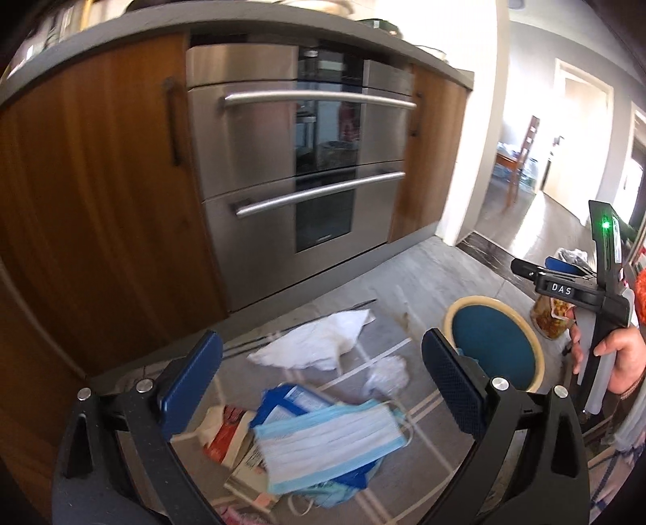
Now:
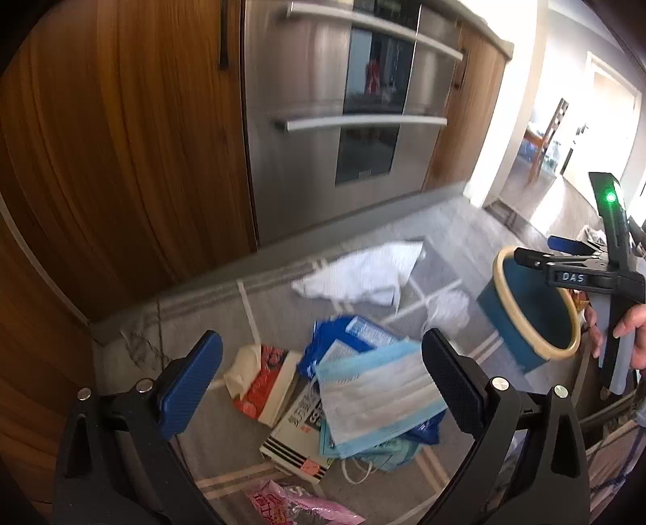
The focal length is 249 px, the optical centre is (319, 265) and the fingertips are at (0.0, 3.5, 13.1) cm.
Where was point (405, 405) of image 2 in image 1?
[333, 457]
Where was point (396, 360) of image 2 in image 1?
[326, 421]
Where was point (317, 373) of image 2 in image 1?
[258, 432]
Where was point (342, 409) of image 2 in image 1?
[278, 458]
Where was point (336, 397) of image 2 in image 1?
[273, 449]
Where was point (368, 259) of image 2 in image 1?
[315, 330]
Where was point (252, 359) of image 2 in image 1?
[217, 417]
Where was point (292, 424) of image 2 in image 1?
[248, 467]
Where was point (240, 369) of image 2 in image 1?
[208, 424]
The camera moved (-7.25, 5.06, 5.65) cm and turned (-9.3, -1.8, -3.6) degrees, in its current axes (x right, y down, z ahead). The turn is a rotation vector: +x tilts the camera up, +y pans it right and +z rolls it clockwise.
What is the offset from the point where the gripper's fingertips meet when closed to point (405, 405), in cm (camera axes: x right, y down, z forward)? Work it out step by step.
Same point in image 1: (333, 457)
Lens distortion: too large to triangulate
Depth ~ 20.3 cm
Right of the camera ~ 8.2 cm
Down from the camera ~ 13.5 cm
From the fingertips = (right, down, depth) - fingertips = (8.2, 13.5, 20.3) - (0.0, 3.5, 13.1) = (8.2, 10.0, 7.2) cm
Between the fingers? no
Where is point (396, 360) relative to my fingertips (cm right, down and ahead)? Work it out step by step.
Same point in image 1: (326, 421)
Lens distortion: too large to triangulate
Depth ~ 23.3 cm
Right of the camera ~ 7.8 cm
Down from the camera ~ 9.6 cm
From the fingertips = (right, down, depth) - fingertips = (7.8, 9.6, 23.3) - (0.0, 3.5, 13.1) = (7.8, 6.1, 10.2) cm
Between the fingers? no
